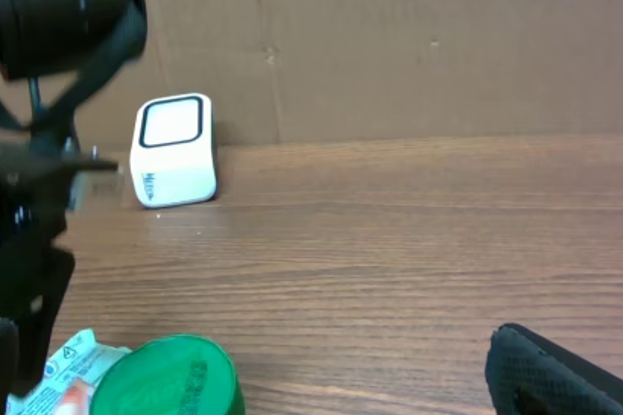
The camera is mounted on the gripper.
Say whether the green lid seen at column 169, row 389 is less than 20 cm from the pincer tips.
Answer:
Yes.
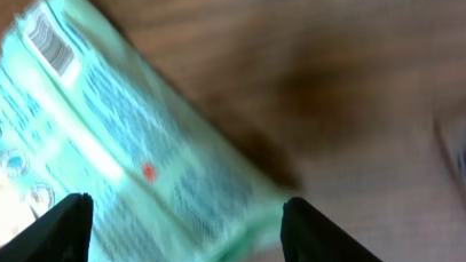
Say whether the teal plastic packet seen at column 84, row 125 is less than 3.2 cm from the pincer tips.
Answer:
No.
